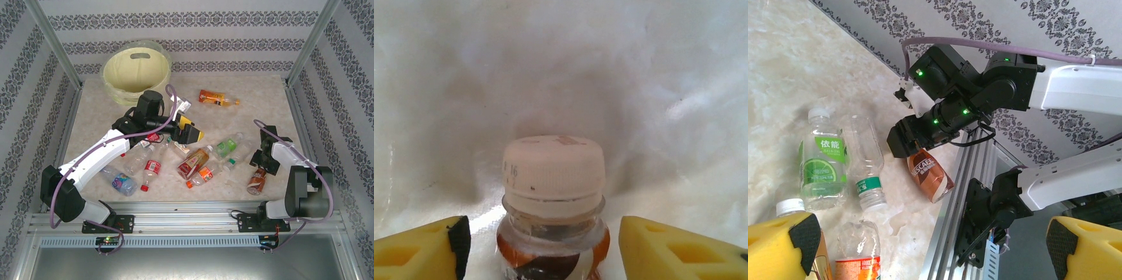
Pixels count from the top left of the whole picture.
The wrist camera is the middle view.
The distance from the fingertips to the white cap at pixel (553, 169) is 3 centimeters.
